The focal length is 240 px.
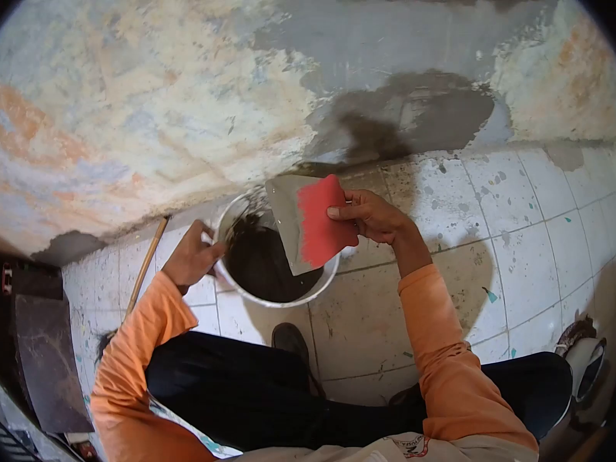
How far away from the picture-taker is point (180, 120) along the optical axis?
0.402 metres

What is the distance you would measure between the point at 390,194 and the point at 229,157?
0.475m

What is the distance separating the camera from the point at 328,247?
1.355 feet

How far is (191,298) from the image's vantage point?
2.371 ft

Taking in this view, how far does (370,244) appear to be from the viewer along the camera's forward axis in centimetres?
65.5

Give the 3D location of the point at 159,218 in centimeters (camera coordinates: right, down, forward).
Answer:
(-60.2, -5.4, 82.7)

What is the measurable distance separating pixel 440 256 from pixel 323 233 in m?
0.406

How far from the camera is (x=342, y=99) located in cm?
44.5

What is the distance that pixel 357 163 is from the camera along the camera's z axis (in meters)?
0.729

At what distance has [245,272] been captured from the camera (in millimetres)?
626

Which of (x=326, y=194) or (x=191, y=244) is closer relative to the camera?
(x=191, y=244)

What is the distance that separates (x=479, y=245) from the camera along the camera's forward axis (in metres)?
0.584

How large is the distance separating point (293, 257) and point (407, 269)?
0.663 ft

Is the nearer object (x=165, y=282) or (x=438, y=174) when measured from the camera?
(x=165, y=282)

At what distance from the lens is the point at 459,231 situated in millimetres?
608

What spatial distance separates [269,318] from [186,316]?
0.376 m

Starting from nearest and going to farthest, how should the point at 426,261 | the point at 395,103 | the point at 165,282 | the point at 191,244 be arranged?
the point at 165,282
the point at 191,244
the point at 426,261
the point at 395,103

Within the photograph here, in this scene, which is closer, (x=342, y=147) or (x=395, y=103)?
(x=395, y=103)

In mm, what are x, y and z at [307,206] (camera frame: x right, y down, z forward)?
(0, -44, 417)

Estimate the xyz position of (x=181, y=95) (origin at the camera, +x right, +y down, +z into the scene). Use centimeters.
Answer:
(-23.2, -25.5, 34.3)

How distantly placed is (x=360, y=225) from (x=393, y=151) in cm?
37.6

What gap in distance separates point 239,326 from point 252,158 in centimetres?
49.8

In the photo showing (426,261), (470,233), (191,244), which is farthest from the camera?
(470,233)
